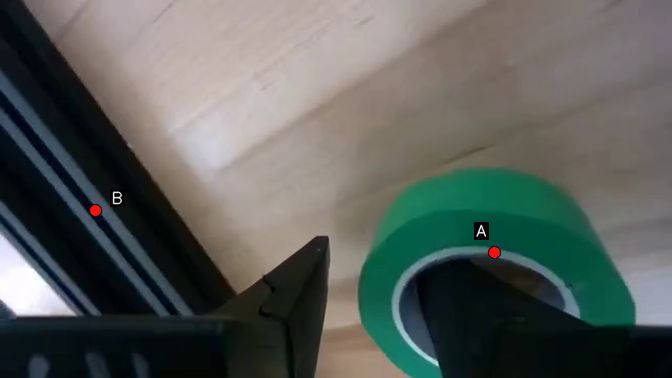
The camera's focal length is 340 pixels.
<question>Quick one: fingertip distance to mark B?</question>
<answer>Mark B lies roughly 104 mm from the fingertips.</answer>
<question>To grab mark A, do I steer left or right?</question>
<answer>To reach mark A, the hand has to go right.</answer>
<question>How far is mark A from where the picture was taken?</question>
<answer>The distance from the camera to mark A is 75 mm.</answer>
